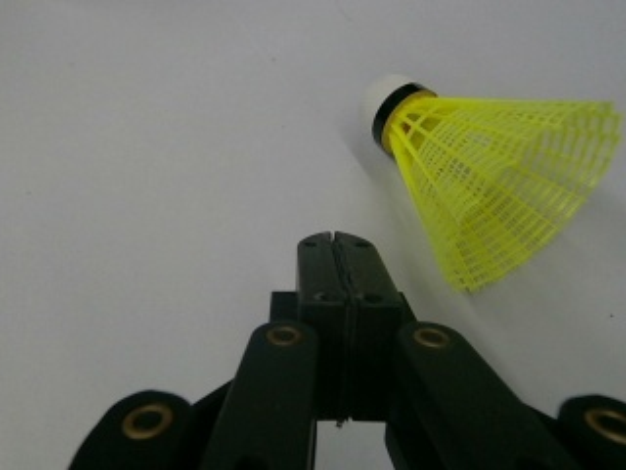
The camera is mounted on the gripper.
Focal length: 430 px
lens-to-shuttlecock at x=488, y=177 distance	4.4 inches
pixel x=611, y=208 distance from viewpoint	6.2 inches
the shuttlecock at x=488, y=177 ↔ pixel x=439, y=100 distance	1.8 inches
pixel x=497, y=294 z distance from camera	5.8 inches
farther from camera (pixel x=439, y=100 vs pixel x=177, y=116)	pixel x=177, y=116
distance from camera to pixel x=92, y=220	6.9 inches
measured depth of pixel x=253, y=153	7.1 inches
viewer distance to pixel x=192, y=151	7.2 inches
